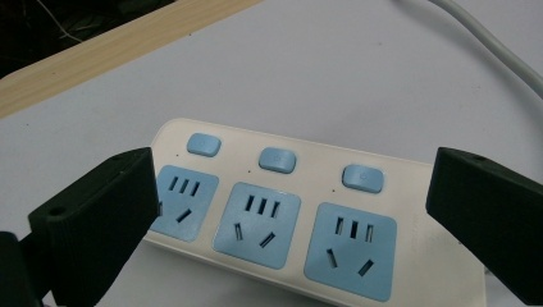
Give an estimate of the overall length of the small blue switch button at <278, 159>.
18 millimetres
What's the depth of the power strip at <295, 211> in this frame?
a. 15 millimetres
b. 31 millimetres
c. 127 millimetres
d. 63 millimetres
c. 127 millimetres
